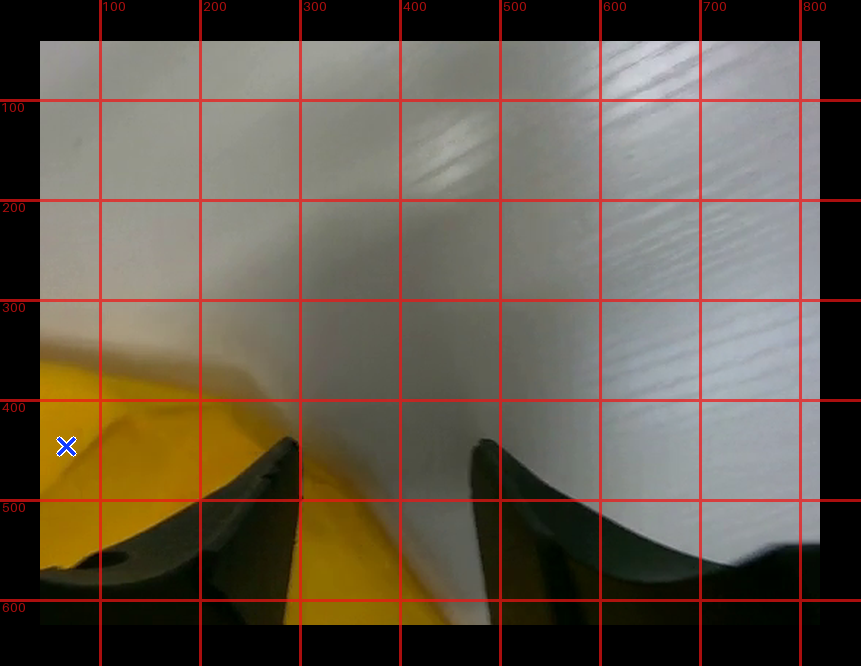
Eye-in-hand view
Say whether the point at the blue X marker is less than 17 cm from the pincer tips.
Yep

